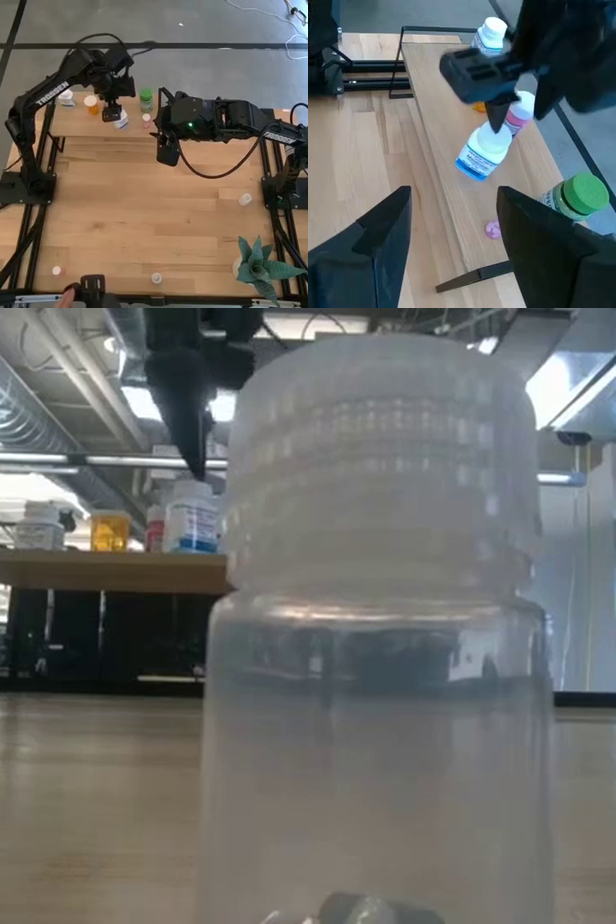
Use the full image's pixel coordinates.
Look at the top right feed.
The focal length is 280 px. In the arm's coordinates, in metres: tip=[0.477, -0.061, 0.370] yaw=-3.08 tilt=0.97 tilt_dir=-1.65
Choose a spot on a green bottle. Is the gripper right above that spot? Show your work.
Green bottle: at (573, 201)
Where the gripper would land: (382, 301)
Gap right in the picture ≈ 0.182 m
Gap up in the picture ≈ 0.079 m
Picture right, in the arm's axes = (cos(yaw), sin(yaw)) = (cos(-3.08), sin(-3.08)) = (-0.998, -0.062)
Picture up, in the arm's axes = (-sin(yaw), cos(yaw)) = (0.062, -0.998)
Move = gap right × picture right + gap up × picture up = 0.182 × (-0.998, -0.062) + 0.079 × (0.062, -0.998) = (-0.177, -0.090) m
New position = tip + move = (0.477, -0.061) + (-0.177, -0.090) = (0.300, -0.151) m
Length of the move = √((-0.177)² + (-0.090)²) = 0.199 m
Lined up (within 0.02 m)? 0.199 ≥ 0.02, so no
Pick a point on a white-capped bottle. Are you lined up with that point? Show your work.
White-capped bottle: at (482, 153)
Where the gripper would land: (382, 301)
Gap right in the picture ≈ 0.093 m
Gap up in the picture ≈ 0.143 m
Picture right, in the arm's axes = (cos(yaw), sin(yaw)) = (cos(-3.08), sin(-3.08)) = (-0.998, -0.062)
Picture up, in the arm's axes = (-sin(yaw), cos(yaw)) = (0.062, -0.998)
Move = gap right × picture right + gap up × picture up = 0.093 × (-0.998, -0.062) + 0.143 × (0.062, -0.998) = (-0.084, -0.148) m
New position = tip + move = (0.477, -0.061) + (-0.084, -0.148) = (0.393, -0.209) m
Length of the move = √((-0.084)² + (-0.148)²) = 0.170 m
Lined up (within 0.02 m)? 0.170 ≥ 0.02, so no
